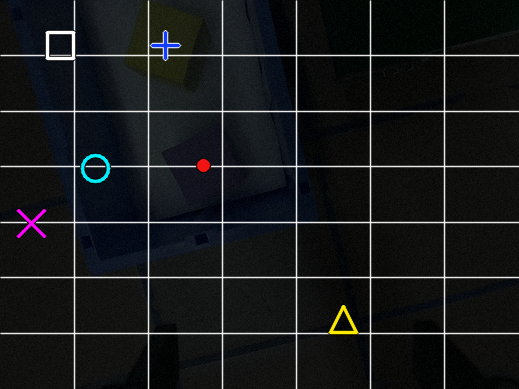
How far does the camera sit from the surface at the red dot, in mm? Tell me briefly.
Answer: Looks like 365 mm.
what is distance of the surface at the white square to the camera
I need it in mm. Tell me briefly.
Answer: Around 352 mm.
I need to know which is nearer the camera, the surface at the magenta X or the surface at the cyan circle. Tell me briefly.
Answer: The surface at the cyan circle, I think.
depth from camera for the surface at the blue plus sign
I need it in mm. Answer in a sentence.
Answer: It's roughly 349 mm from the lens.
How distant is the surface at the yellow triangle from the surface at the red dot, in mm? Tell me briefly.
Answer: About 266 mm apart.
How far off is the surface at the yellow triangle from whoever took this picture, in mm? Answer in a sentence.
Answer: The depth is 479 mm.
